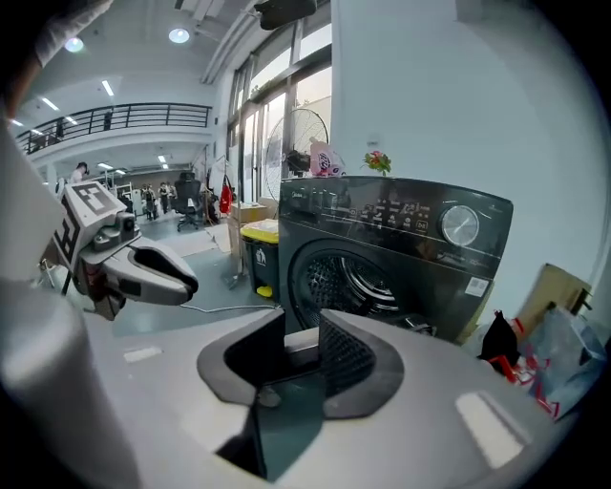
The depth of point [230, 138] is 2907 mm.
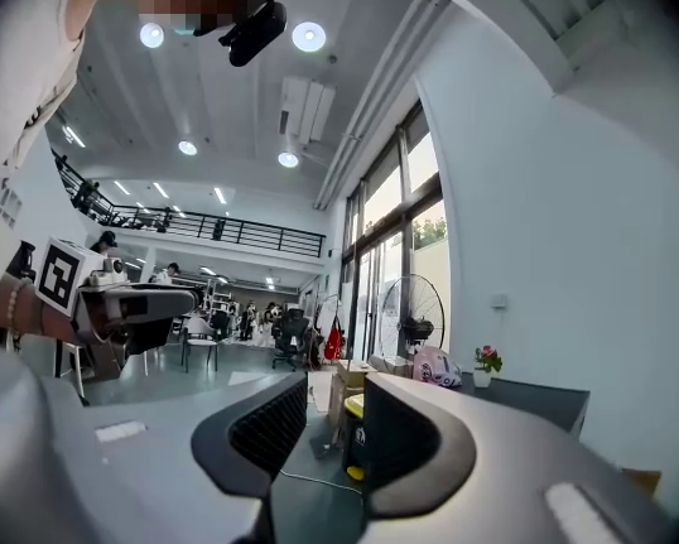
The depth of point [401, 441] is 64 mm.
